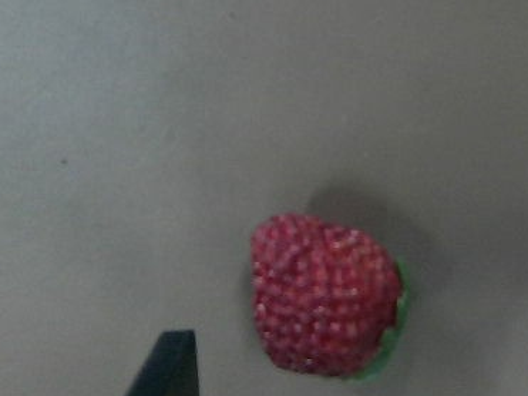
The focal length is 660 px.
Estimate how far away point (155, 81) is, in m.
0.14
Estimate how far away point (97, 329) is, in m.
0.16
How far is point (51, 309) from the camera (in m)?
0.16
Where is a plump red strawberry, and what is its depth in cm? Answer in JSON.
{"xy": [328, 284], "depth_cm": 12.6}
